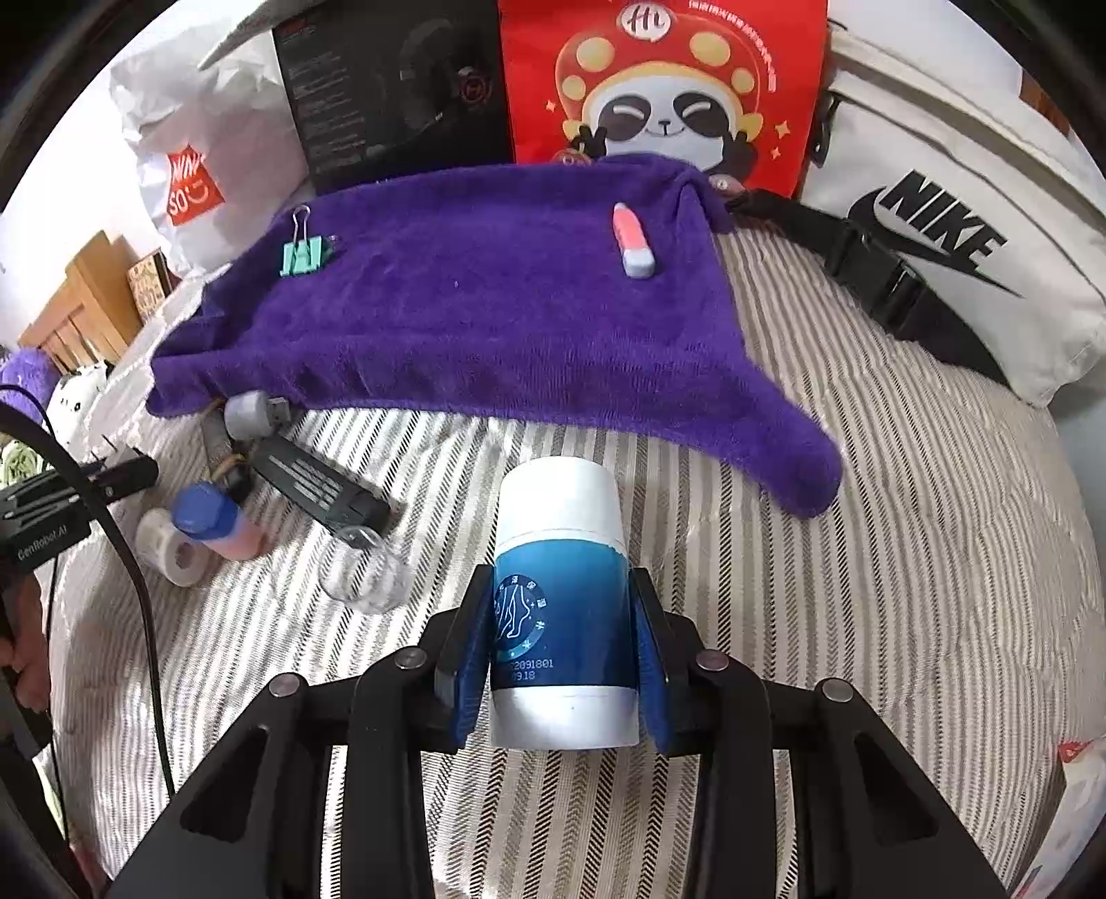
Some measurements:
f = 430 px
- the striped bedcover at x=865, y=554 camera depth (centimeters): 12.9
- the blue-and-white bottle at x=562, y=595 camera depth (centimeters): 9.4
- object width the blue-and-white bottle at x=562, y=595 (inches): 1.3
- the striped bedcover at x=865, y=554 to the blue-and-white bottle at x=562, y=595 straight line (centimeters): 12.0
